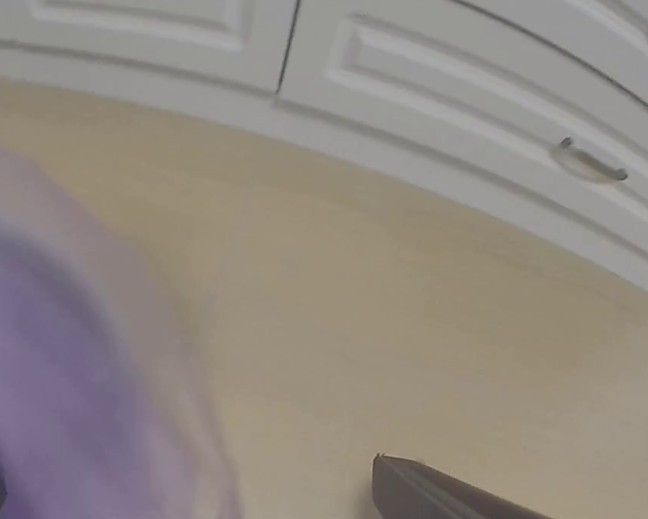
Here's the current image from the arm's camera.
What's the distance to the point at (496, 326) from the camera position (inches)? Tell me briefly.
From where the picture was taken, the point at (496, 326) is about 20.5 in away.
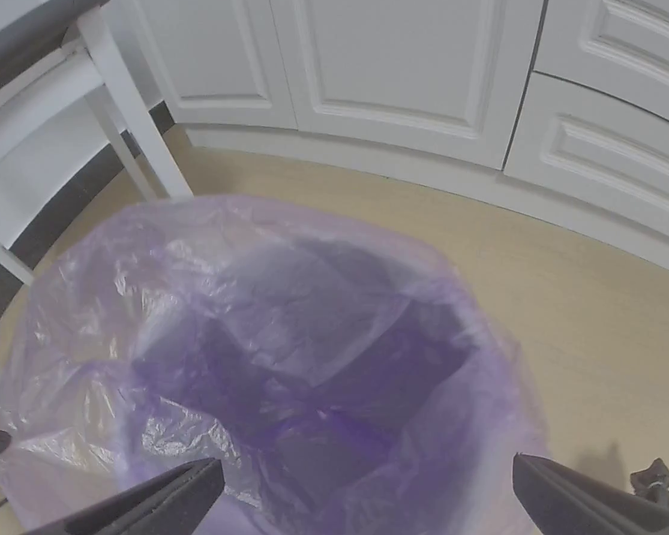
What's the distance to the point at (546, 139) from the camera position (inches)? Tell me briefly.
From where the picture was taken, the point at (546, 139) is about 15.7 in away.
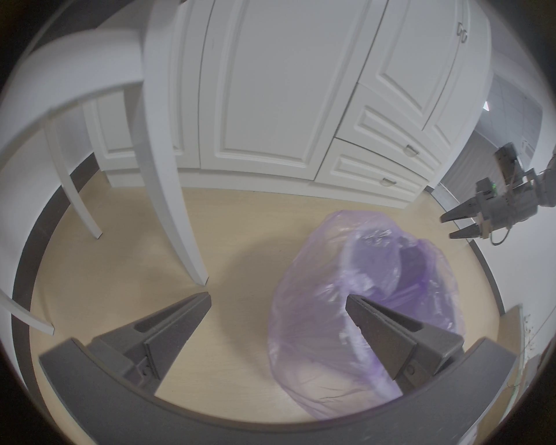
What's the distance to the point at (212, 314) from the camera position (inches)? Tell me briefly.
From where the picture was taken, the point at (212, 314) is about 10.5 in away.
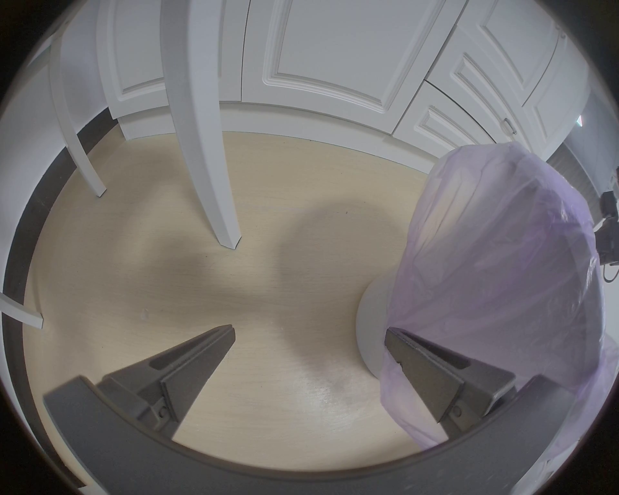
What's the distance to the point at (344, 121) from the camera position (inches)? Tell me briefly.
From where the picture was taken, the point at (344, 121) is about 14.6 in away.
